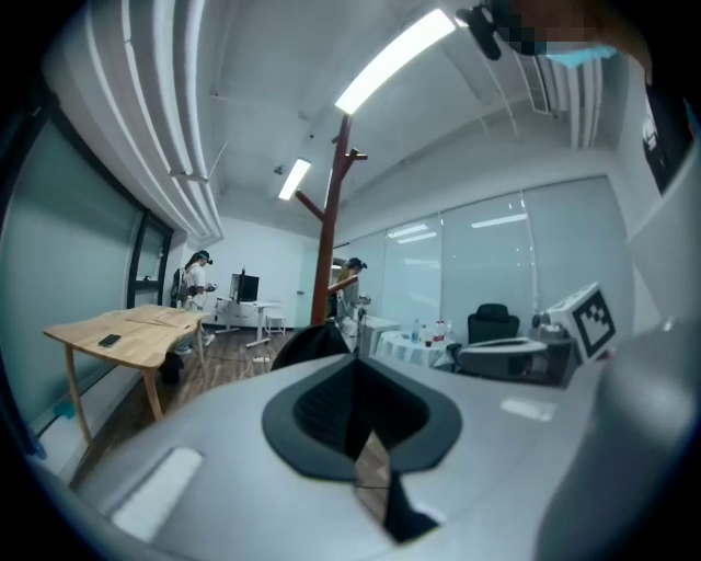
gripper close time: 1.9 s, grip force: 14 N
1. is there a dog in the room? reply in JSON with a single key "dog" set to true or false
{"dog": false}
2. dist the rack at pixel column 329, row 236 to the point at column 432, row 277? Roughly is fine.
2.3 meters
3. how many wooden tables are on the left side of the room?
There is one wooden table on the left.
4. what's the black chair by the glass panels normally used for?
sitting on
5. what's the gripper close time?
1.9 s
